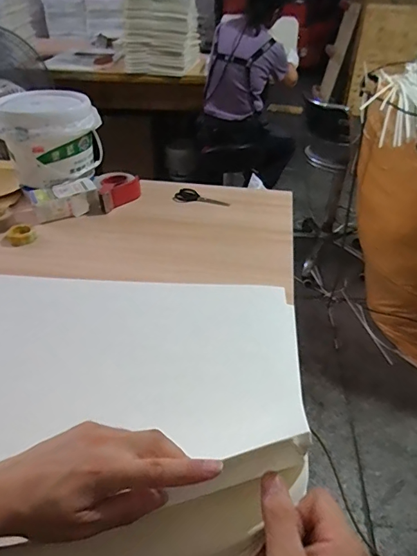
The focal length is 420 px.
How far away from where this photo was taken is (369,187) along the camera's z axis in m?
1.630

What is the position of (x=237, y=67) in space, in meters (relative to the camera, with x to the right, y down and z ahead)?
(0.138, -0.992, 1.988)

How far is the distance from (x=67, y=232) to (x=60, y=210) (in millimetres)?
75

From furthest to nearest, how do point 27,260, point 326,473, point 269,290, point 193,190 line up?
point 326,473 → point 193,190 → point 27,260 → point 269,290

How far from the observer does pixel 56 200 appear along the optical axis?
3.635 feet

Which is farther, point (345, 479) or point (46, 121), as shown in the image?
point (345, 479)

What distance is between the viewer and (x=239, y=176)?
2.274 metres

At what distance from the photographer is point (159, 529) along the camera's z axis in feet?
1.170

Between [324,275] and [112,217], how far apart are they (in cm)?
144.2

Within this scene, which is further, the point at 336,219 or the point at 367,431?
the point at 336,219

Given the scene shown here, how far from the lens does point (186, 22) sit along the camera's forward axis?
2353mm

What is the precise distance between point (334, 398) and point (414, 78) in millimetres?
1216

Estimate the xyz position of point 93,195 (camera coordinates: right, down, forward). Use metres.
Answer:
(-0.320, -0.230, 1.176)

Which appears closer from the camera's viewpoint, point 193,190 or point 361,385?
point 193,190

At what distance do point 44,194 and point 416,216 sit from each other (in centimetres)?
122.1

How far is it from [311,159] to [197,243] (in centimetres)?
128.3

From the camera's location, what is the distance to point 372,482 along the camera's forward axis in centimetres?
138.4

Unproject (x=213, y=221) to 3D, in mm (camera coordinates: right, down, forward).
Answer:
(15, -154, 1142)

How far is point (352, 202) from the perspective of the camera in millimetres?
1863

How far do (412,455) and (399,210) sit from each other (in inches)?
34.07

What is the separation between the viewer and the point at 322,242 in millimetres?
2267

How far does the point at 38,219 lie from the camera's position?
111.2 cm

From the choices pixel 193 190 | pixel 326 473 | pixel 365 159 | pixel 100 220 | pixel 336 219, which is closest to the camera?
pixel 100 220
